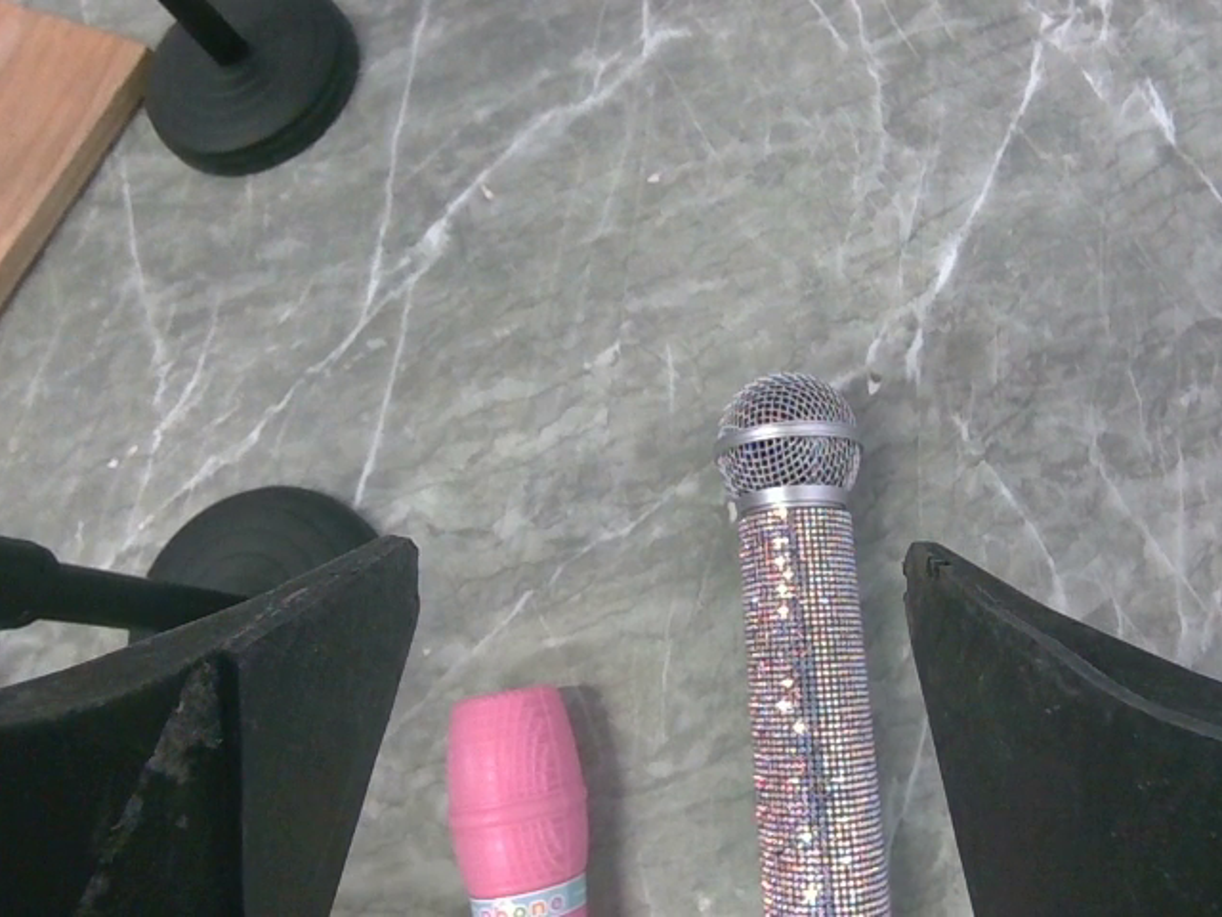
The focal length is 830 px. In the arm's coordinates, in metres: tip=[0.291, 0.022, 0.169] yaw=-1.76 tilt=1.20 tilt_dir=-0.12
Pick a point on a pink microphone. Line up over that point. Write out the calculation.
Pink microphone: at (520, 826)
Spot straight below the gripper: (748, 635)
Error right in the image ~ -0.070 m
Error up in the image ~ -0.057 m
Image right, in the arm's axes = (cos(yaw), sin(yaw)) = (cos(-1.76), sin(-1.76)) = (-0.188, -0.982)
Image up, in the arm's axes = (-sin(yaw), cos(yaw)) = (0.982, -0.188)
Move = error right * image right + error up * image up = -0.070 * (-0.188, -0.982) + (-0.057) * (0.982, -0.188) = (-0.043, 0.079) m
New position = tip + move = (0.291, 0.022) + (-0.043, 0.079) = (0.248, 0.101) m
Length of the move = sqrt((-0.043)**2 + 0.079**2) = 0.090 m
Lined up to begin with (within 0.02 m)? 0.090 >= 0.02, so no
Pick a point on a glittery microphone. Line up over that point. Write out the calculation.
Glittery microphone: at (789, 449)
Spot straight below the gripper: (748, 635)
Error right in the image ~ 0.017 m
Error up in the image ~ 0.057 m
Image right, in the arm's axes = (cos(yaw), sin(yaw)) = (cos(-1.76), sin(-1.76)) = (-0.188, -0.982)
Image up, in the arm's axes = (-sin(yaw), cos(yaw)) = (0.982, -0.188)
Move = error right * image right + error up * image up = 0.017 * (-0.188, -0.982) + 0.057 * (0.982, -0.188) = (0.053, -0.027) m
New position = tip + move = (0.291, 0.022) + (0.053, -0.027) = (0.344, -0.005) m
Length of the move = sqrt(0.053**2 + (-0.027)**2) = 0.059 m
Lined up to begin with (within 0.02 m)? 0.059 >= 0.02, so no
